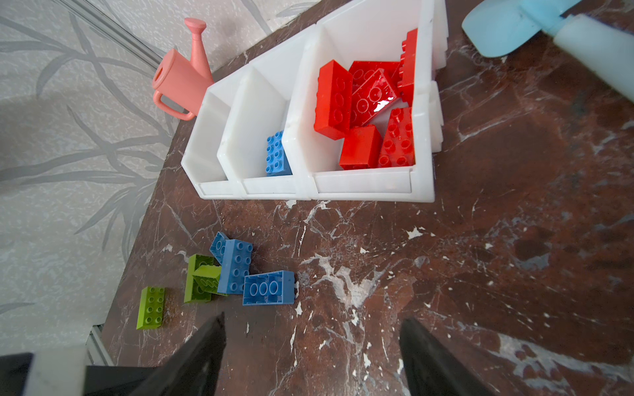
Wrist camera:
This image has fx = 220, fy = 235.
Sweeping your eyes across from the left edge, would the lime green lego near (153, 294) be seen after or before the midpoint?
before
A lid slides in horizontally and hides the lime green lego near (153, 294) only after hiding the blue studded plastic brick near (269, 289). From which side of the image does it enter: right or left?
right
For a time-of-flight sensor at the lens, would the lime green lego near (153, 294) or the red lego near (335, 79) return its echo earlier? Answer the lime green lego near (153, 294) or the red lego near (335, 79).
the red lego
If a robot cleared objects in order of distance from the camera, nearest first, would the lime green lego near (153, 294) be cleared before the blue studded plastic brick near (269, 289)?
no
